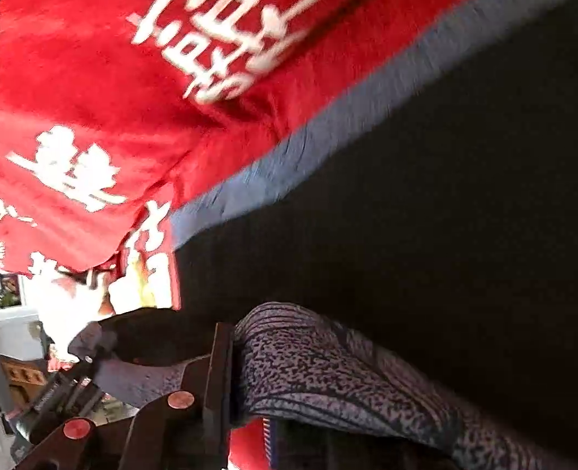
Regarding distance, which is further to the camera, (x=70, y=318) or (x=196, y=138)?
(x=70, y=318)

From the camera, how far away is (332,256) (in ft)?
0.834

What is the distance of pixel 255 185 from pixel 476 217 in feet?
0.755

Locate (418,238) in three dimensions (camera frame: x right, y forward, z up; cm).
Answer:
(7.8, 19.0, -0.2)

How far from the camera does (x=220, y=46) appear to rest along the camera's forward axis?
251mm

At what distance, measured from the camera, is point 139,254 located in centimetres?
66.4

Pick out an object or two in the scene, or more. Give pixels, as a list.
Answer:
- shelf (23, 379)

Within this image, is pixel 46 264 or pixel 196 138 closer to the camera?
pixel 196 138

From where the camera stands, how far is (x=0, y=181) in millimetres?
438

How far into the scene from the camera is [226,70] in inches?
10.74

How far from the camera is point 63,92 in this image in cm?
29.1

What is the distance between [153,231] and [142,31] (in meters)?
0.425

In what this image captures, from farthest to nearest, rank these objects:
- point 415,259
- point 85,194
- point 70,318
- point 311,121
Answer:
1. point 70,318
2. point 85,194
3. point 311,121
4. point 415,259

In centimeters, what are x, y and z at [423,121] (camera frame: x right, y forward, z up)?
(8.2, 18.2, 6.7)

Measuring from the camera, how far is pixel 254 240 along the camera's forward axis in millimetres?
339

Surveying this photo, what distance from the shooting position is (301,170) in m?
0.286

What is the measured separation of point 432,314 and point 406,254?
0.040 m

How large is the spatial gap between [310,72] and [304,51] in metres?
0.025
